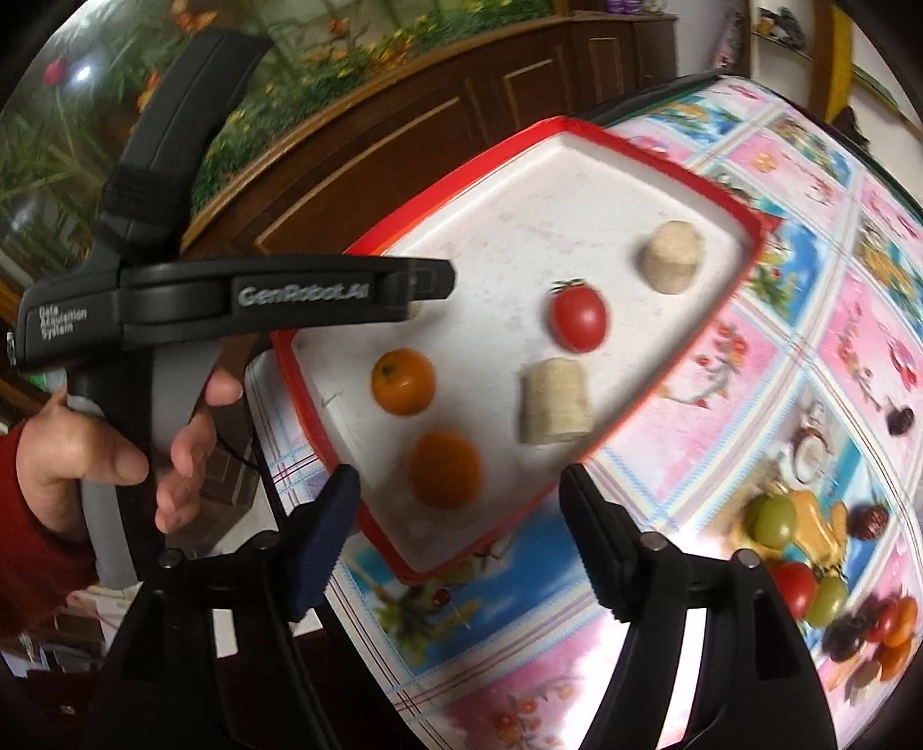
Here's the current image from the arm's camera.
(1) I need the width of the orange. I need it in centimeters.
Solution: 3.2 centimetres
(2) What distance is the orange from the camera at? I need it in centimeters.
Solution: 14.7 centimetres
